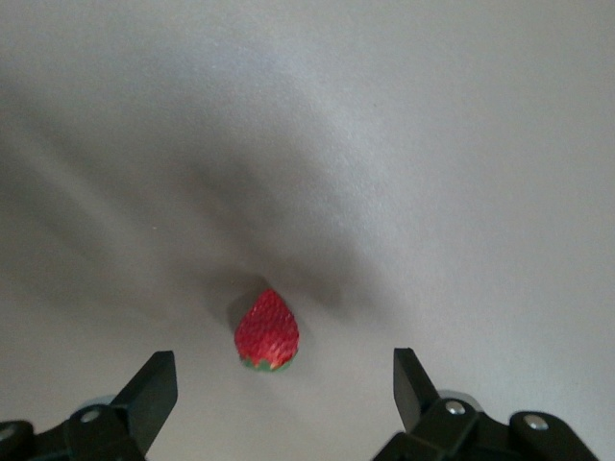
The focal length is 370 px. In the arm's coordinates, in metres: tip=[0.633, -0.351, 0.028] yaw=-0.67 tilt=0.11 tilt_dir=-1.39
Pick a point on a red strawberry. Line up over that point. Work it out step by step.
Red strawberry: at (267, 330)
Where the gripper would land: (284, 354)
Error right in the picture ≈ -0.007 m
Error up in the picture ≈ 0.011 m
Picture right, in the arm's axes = (cos(yaw), sin(yaw)) = (cos(-0.67), sin(-0.67)) = (0.784, -0.621)
Picture up, in the arm's axes = (-sin(yaw), cos(yaw)) = (0.621, 0.784)
Move = error right * picture right + error up * picture up = -0.007 * (0.784, -0.621) + 0.011 * (0.621, 0.784) = (0.001, 0.013) m
Target = tip + move = (0.633, -0.351) + (0.001, 0.013) = (0.634, -0.338) m
Length of the move = sqrt(0.001^2 + 0.013^2) = 0.013 m
Lined up before moving (within 0.02 m)? 0.013 < 0.02, so yes
